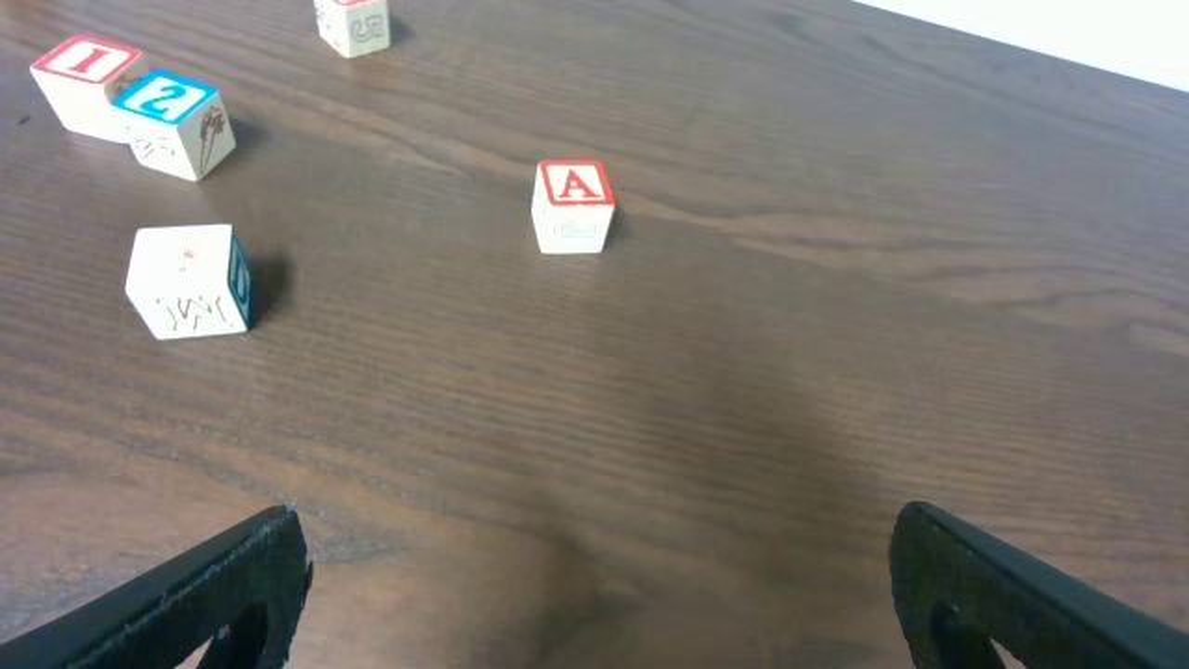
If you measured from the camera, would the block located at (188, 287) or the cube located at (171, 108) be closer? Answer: block
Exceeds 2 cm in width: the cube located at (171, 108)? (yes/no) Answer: Yes
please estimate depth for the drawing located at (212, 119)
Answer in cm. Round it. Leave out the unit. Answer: 26
